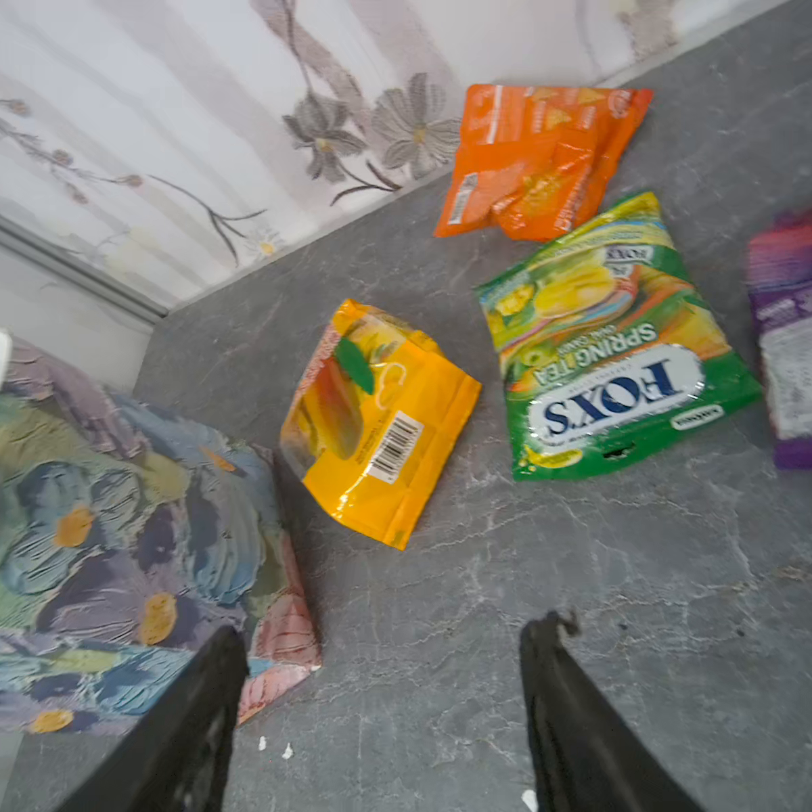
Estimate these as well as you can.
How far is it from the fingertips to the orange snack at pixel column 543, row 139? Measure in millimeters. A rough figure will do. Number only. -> 375
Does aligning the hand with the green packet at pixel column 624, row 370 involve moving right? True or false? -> true
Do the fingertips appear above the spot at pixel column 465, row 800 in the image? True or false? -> true
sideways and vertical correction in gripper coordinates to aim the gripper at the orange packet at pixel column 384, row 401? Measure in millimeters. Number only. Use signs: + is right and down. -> [8, 67]
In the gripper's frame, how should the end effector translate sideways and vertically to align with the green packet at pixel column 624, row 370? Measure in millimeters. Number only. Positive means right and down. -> [146, 20]
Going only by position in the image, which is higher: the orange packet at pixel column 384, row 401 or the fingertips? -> the orange packet at pixel column 384, row 401
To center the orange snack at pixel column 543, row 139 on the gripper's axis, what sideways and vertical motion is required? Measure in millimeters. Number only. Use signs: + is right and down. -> [130, -94]
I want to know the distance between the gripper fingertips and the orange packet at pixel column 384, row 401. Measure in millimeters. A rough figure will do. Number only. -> 247
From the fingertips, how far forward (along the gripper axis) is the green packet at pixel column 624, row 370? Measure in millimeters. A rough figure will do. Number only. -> 185
